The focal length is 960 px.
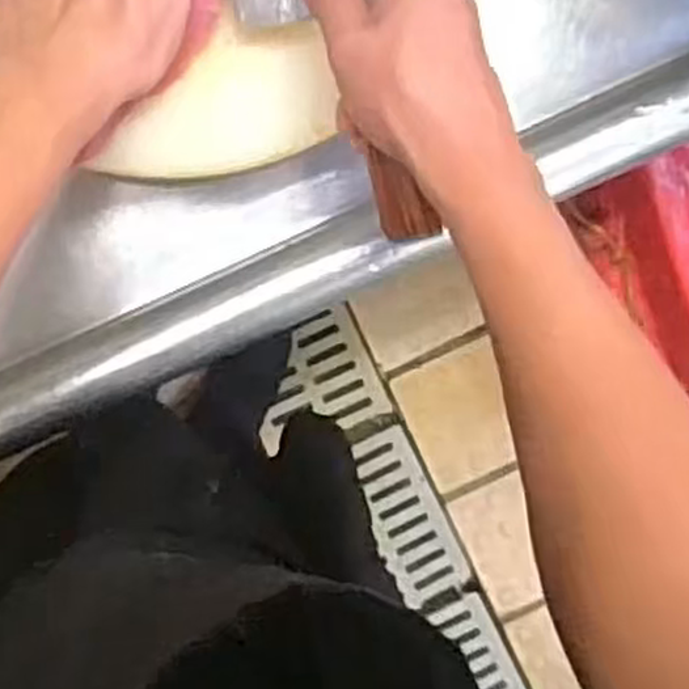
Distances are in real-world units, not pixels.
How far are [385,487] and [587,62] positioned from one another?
0.95 meters

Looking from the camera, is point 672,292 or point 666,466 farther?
point 672,292

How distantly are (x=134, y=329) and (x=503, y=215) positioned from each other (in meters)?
0.26

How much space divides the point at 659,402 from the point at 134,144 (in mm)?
287

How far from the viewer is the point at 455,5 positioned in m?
0.41

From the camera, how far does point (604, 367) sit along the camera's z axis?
38.5 cm

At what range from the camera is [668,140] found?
57.8 cm

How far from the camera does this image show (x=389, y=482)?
145.5 cm

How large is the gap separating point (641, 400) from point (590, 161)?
232mm

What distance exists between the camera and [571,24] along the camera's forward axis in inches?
23.18

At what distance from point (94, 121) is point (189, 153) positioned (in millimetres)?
96

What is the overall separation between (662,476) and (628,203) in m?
0.60

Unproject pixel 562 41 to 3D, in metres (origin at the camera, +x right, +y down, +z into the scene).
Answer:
(0.132, -0.187, 0.585)

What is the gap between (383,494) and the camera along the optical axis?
146.5 centimetres

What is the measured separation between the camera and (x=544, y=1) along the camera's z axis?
1.898ft

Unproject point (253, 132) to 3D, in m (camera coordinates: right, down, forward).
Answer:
(-0.050, -0.116, 0.510)

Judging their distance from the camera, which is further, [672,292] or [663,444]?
[672,292]

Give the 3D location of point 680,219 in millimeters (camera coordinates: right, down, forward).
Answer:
(295, -115, 878)

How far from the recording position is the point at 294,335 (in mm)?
1399

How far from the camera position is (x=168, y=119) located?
500 millimetres

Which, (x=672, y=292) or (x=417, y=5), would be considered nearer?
(x=417, y=5)
